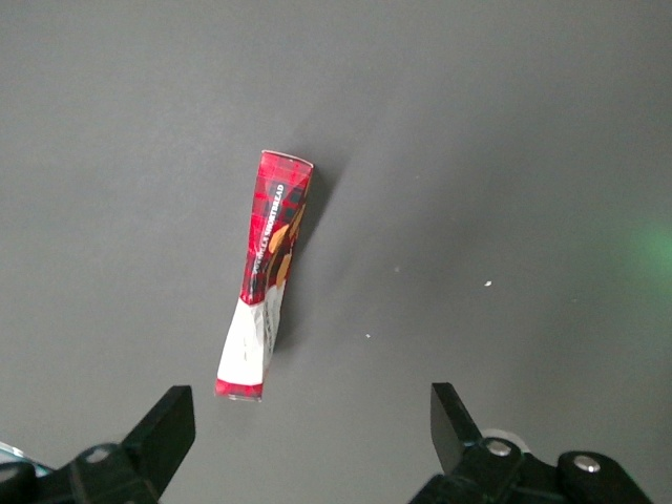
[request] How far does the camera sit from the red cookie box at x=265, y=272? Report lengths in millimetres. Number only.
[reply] 334
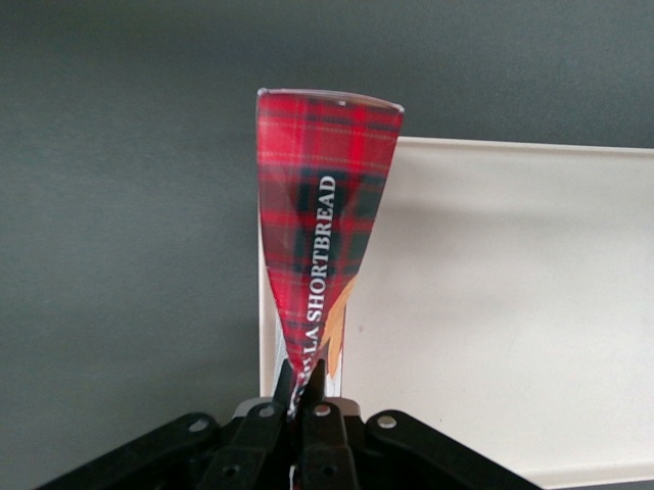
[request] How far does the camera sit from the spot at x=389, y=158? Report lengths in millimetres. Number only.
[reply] 115
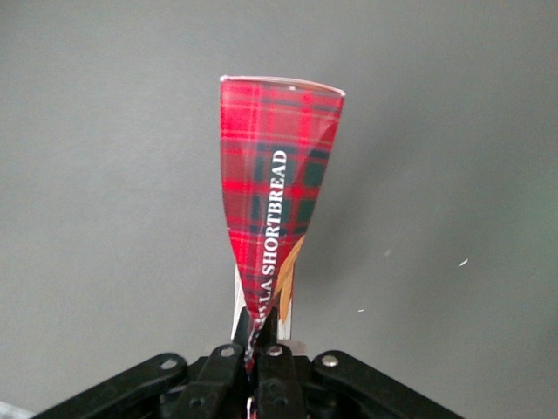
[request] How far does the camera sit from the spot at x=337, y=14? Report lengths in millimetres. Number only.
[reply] 360
